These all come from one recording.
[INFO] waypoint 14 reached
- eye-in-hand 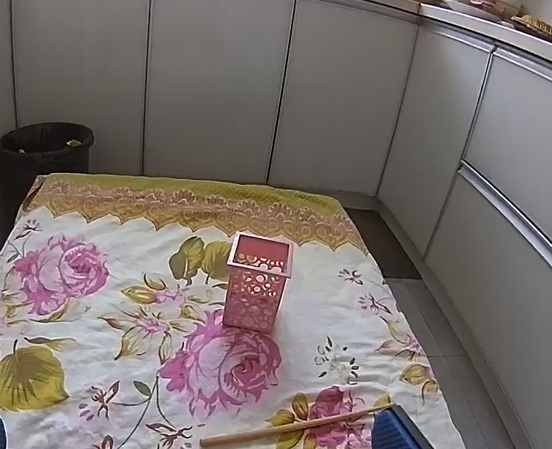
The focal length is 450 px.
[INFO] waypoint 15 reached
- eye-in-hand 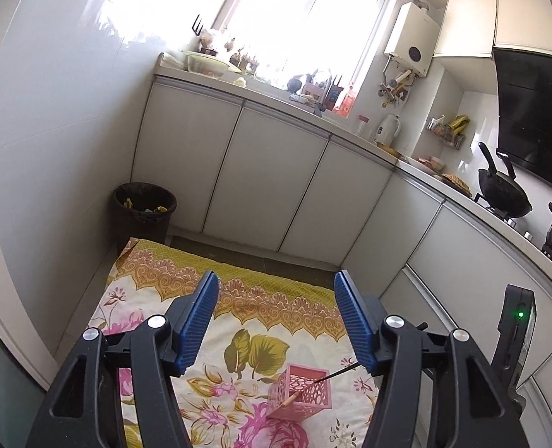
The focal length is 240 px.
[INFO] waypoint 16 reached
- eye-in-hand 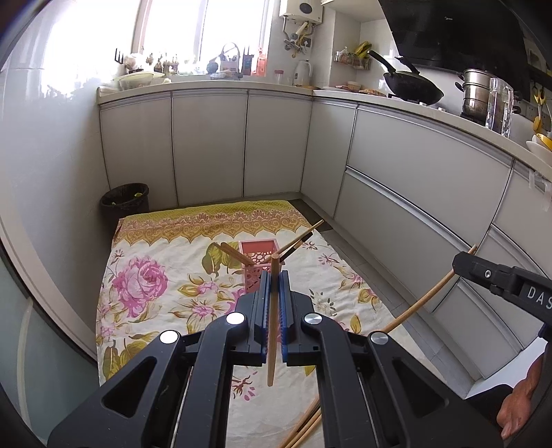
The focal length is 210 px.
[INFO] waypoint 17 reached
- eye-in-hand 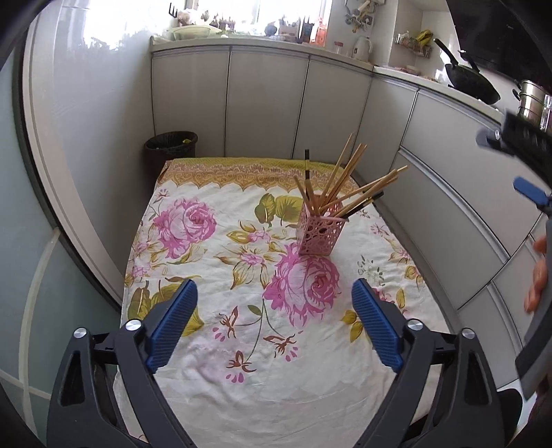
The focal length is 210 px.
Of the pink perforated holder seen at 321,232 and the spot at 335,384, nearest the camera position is the spot at 335,384.
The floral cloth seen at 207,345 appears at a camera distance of 10.3 inches.
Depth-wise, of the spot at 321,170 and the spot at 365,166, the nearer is the spot at 321,170.
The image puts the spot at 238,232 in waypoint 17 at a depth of 17.5 inches.
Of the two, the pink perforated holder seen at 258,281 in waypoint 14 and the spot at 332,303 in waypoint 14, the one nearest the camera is the pink perforated holder seen at 258,281 in waypoint 14.
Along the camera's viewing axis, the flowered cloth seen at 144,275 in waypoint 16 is 16.6 inches out.
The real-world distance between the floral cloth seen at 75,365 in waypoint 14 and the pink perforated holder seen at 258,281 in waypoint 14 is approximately 9.5 inches.
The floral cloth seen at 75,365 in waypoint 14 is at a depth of 18.4 inches.
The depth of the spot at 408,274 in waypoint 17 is 15.9 inches.
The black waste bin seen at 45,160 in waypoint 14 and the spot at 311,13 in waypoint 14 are 33.3 inches apart.
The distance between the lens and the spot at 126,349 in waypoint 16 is 10.4 inches.
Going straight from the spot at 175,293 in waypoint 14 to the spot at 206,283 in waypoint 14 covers 2.1 inches.
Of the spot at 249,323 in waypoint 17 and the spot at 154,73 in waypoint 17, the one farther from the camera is the spot at 154,73 in waypoint 17.
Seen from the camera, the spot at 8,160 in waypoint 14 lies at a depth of 38.6 inches.
